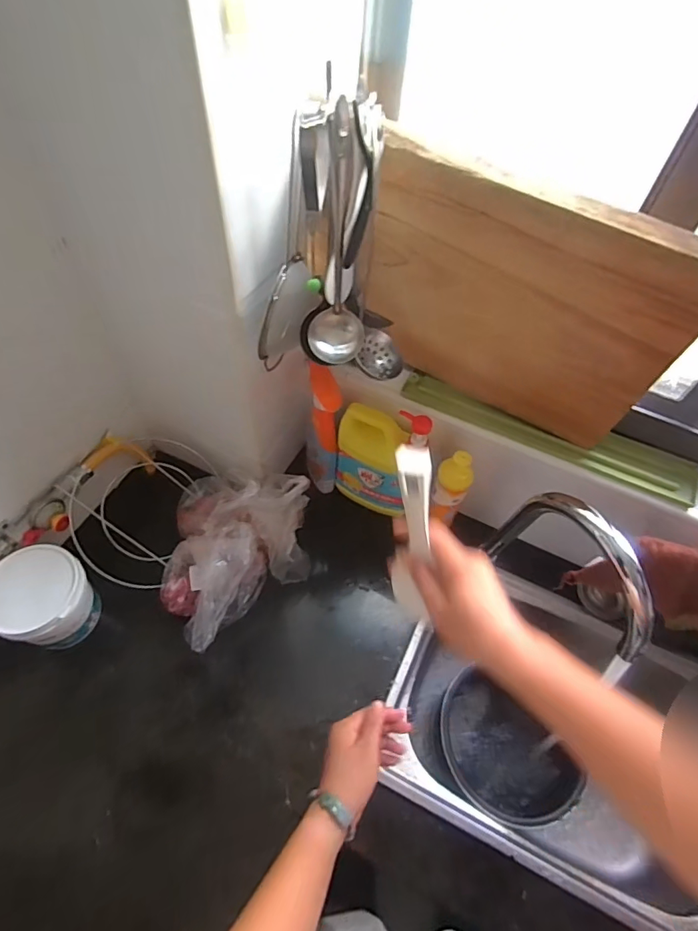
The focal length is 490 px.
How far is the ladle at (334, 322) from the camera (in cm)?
48.0
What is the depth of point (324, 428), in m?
0.796
